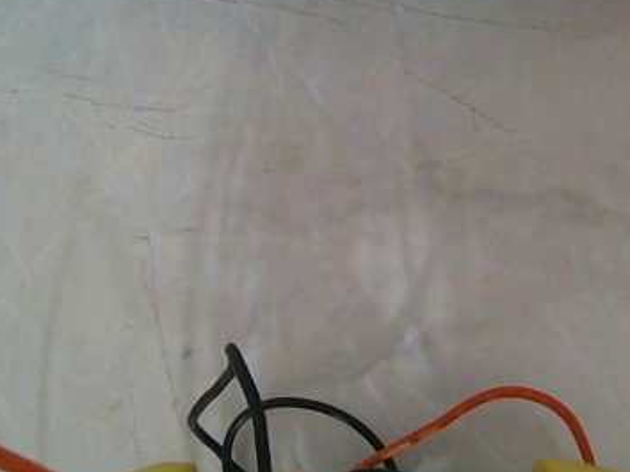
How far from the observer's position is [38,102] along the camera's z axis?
0.167 m

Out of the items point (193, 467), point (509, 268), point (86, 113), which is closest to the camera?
point (193, 467)

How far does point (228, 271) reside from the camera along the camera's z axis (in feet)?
0.487

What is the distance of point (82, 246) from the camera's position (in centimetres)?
15.6

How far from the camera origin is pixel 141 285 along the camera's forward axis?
0.151m

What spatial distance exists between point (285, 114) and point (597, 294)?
7.6 centimetres

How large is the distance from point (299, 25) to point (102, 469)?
0.104 meters

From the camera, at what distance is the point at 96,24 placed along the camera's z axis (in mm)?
170

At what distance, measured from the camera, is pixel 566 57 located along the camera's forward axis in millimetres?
147

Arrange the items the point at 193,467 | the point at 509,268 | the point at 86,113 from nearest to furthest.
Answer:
the point at 193,467
the point at 509,268
the point at 86,113

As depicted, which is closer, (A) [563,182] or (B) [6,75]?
(A) [563,182]

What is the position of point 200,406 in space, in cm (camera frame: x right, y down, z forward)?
(-2.3, 3.4, 14.2)

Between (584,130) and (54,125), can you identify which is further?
(54,125)

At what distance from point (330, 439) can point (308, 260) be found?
0.036 m

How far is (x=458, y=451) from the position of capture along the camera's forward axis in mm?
131

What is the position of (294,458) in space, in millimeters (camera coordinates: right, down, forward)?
(-4, 43, 136)

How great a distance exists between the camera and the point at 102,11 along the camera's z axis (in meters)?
0.171

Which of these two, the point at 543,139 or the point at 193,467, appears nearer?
the point at 193,467

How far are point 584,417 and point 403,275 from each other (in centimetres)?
4.4

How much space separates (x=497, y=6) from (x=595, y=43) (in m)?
0.023

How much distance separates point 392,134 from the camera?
0.492ft

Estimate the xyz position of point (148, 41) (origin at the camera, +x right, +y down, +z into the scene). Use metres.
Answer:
(-0.039, -0.046, 0.166)

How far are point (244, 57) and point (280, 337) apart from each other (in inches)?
2.54
